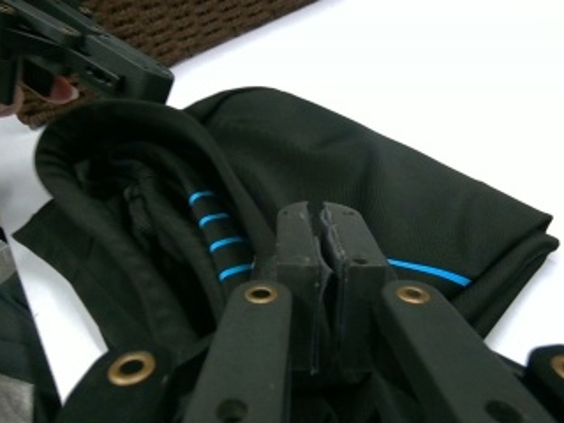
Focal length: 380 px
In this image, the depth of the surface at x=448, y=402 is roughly 4.7 centimetres.
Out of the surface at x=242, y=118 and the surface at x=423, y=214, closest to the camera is the surface at x=423, y=214.
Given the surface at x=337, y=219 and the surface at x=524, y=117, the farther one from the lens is the surface at x=524, y=117.
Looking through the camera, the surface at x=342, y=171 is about 19.4 centimetres away.
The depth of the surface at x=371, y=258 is 7.9 centimetres.
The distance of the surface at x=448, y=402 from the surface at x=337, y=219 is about 5.5 centimetres.
